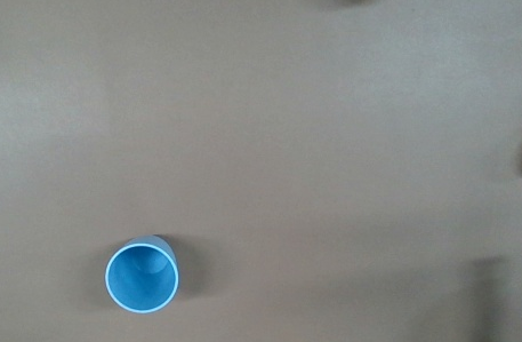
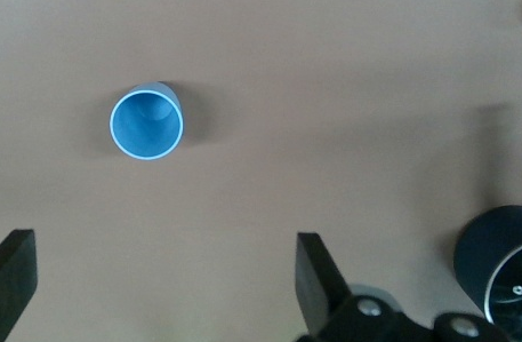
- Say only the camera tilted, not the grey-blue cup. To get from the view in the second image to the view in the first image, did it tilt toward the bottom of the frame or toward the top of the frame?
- toward the top of the frame
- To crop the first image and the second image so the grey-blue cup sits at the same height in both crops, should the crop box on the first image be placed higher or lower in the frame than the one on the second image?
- lower
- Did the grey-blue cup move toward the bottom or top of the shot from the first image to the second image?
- top
